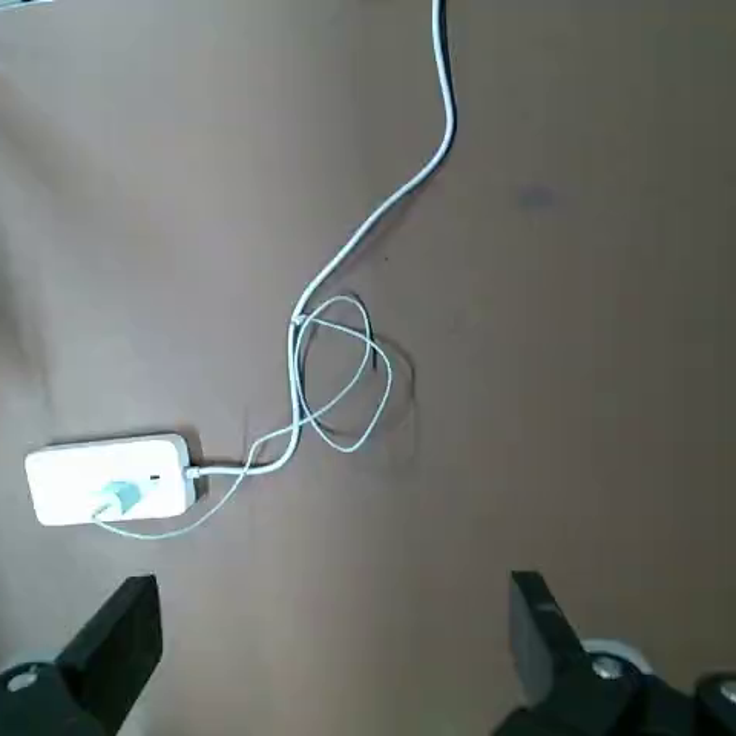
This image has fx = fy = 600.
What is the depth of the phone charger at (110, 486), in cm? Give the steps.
True span ≈ 9.1 cm
Endpoints: (106, 440), (114, 520)
Apparent span = √((114 − 106)² + (520 − 440)²) = 80 px
Depth = focal length × true span ÷ apparent span = 600 × 9.1 ÷ 80 = 68.2 cm
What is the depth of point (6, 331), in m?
0.672
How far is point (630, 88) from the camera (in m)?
0.566
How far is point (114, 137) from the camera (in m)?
0.624
